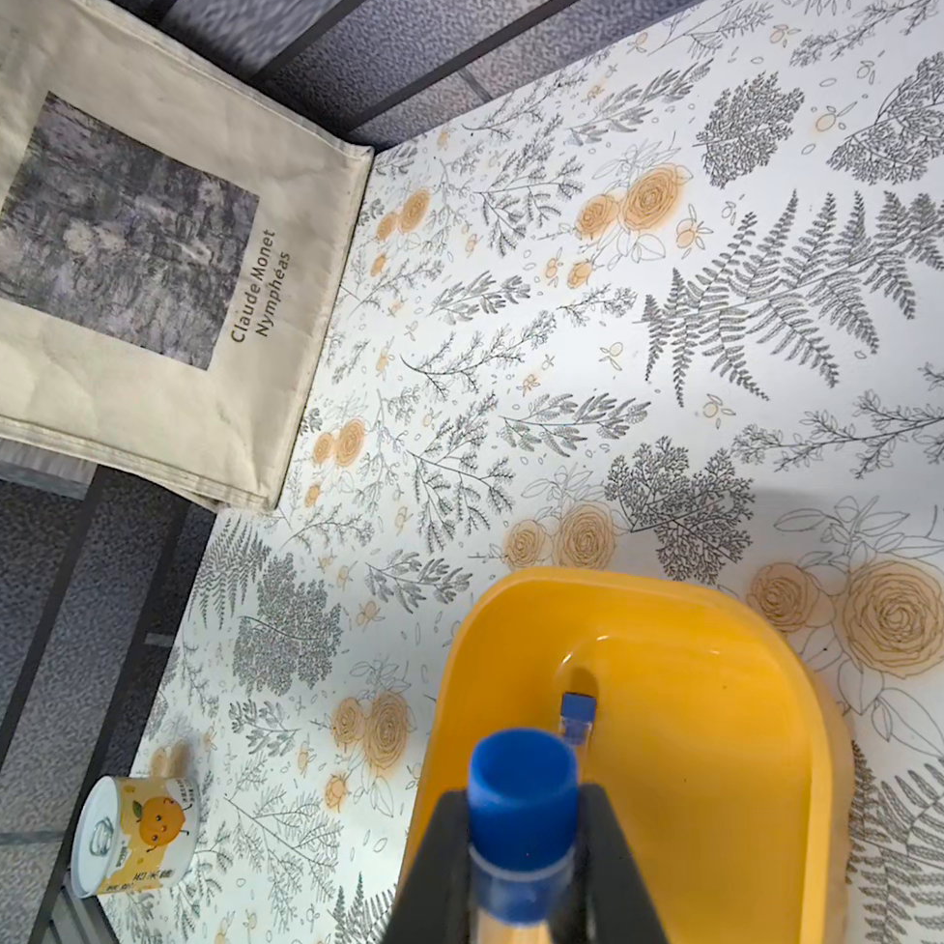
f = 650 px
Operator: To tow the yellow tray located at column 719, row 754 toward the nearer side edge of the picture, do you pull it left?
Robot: no
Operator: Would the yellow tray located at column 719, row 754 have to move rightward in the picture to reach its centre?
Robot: no
